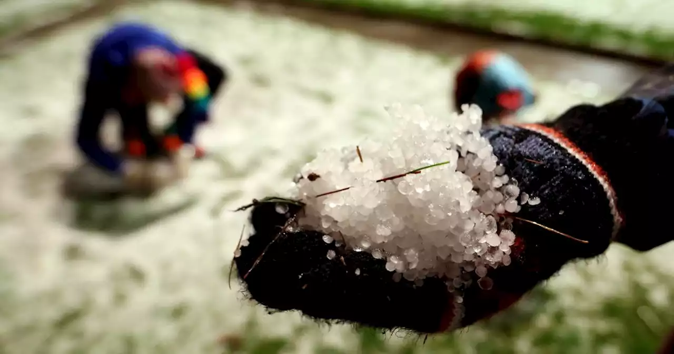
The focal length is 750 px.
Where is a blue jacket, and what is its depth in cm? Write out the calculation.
Location: (112, 84)
Edge pixels: (93, 163), (138, 23)
Apparent size = √((138 − 93)² + (163 − 23)²) = 147 px
Real size ≈ 66.0 cm
Depth = focal length × real size ÷ apparent size = 750 × 66.0 ÷ 147 = 336.7 cm
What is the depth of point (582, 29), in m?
4.638
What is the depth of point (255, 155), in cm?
388.5
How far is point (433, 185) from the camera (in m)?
1.870
